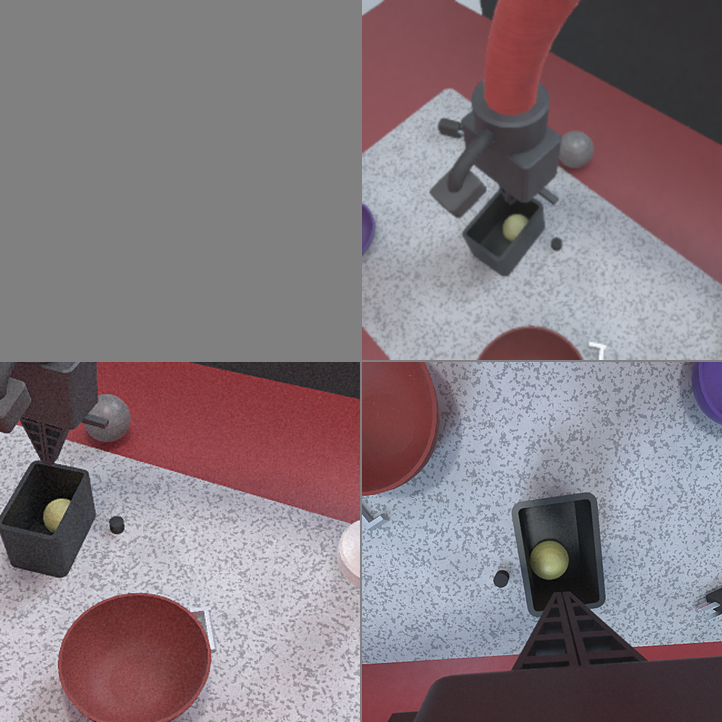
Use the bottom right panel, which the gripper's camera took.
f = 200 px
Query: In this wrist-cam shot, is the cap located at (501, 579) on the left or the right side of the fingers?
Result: left
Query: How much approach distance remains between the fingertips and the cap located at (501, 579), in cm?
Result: about 9.0 cm
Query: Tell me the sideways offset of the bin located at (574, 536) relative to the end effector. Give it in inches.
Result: right 1.1 in
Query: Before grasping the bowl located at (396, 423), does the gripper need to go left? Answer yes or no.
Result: yes
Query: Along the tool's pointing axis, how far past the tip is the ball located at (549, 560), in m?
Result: about 0.065 m
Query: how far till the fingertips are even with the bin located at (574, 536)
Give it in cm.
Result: about 10.6 cm
